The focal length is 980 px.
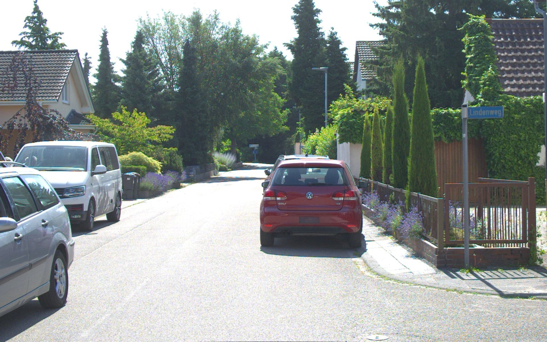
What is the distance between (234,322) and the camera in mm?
9061

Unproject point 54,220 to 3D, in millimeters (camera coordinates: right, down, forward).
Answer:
(-2198, 536, 9886)

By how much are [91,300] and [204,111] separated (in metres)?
51.4

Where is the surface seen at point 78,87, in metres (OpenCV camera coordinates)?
(-9.50, -3.91, 48.00)

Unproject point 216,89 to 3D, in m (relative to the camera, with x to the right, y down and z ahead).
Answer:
(-3.64, -5.14, 64.91)

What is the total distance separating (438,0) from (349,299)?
151ft

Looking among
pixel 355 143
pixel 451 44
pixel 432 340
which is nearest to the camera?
pixel 432 340

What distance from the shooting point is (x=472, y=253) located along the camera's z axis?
12980 mm

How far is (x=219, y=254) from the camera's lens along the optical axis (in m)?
15.3

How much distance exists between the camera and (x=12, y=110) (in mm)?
43266

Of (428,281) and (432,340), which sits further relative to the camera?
(428,281)

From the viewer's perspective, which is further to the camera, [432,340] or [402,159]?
[402,159]

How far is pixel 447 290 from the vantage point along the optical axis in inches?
455

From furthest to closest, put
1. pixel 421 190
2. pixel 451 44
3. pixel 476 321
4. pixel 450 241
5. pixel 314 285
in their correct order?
pixel 451 44
pixel 421 190
pixel 450 241
pixel 314 285
pixel 476 321

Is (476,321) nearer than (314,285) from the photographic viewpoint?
Yes

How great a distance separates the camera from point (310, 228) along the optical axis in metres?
16.0

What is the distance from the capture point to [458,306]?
10230 mm

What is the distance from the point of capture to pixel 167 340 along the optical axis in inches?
326

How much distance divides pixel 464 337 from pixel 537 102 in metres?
20.0

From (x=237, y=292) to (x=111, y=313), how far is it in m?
1.87

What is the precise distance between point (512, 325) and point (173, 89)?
192 feet

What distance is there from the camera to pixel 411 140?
1797 cm

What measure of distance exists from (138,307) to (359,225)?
21.8ft
